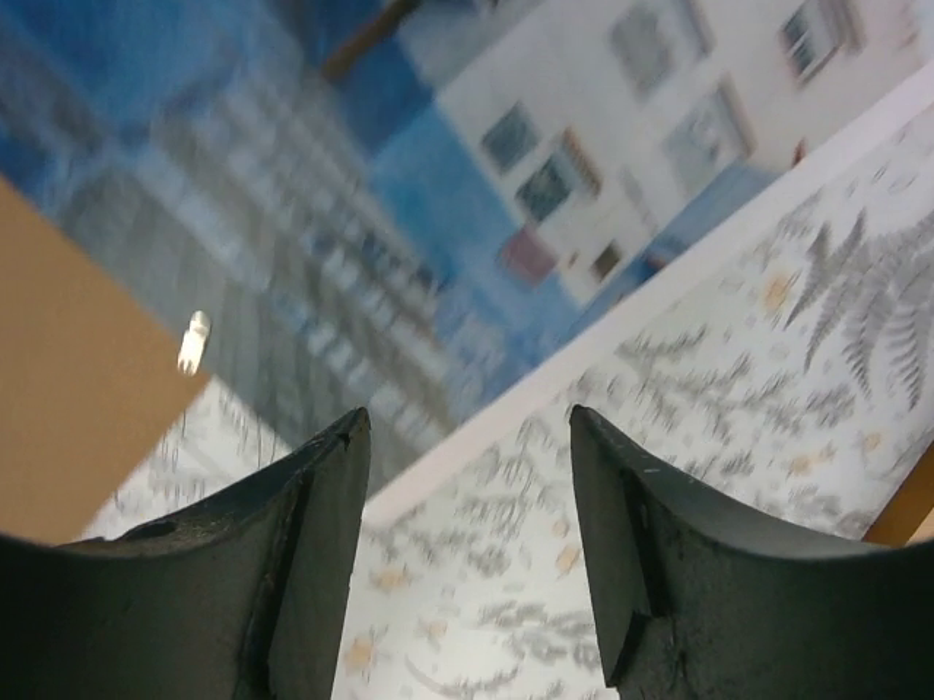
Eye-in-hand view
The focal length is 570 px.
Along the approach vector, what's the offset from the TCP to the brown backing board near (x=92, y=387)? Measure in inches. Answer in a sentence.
To be level with the brown backing board near (x=92, y=387), the gripper must still advance 2.1 inches.

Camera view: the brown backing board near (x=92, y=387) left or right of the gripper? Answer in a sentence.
The brown backing board near (x=92, y=387) lies to the gripper's left.

